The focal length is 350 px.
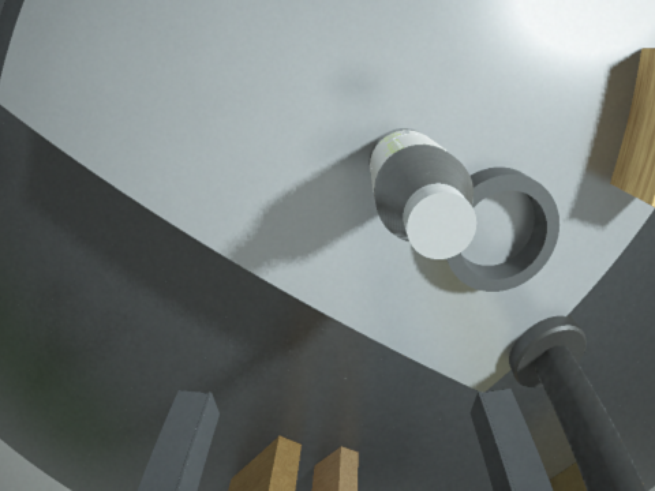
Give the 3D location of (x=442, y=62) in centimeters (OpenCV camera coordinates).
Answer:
(8.2, -13.2, 22.1)

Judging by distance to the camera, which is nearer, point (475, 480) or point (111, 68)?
point (111, 68)

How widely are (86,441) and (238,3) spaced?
2.69 metres

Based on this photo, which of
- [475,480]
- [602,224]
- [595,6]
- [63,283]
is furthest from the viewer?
[475,480]

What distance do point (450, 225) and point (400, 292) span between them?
17.3 centimetres

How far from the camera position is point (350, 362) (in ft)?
3.90

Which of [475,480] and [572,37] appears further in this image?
[475,480]

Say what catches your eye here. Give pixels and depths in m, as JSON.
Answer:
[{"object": "bottle", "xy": [431, 203], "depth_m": 0.137}]

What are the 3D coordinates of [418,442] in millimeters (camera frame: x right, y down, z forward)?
(401, 891, 1389)

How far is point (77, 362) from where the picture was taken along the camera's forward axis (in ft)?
4.50

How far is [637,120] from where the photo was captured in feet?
0.67

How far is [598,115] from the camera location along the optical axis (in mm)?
220

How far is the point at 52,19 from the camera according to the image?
0.21 metres

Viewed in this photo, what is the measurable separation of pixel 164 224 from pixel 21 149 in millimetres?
699

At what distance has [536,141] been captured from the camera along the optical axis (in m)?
0.24

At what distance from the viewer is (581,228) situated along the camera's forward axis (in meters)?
0.26

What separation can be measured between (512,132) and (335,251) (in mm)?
173

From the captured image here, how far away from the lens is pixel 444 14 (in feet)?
0.67
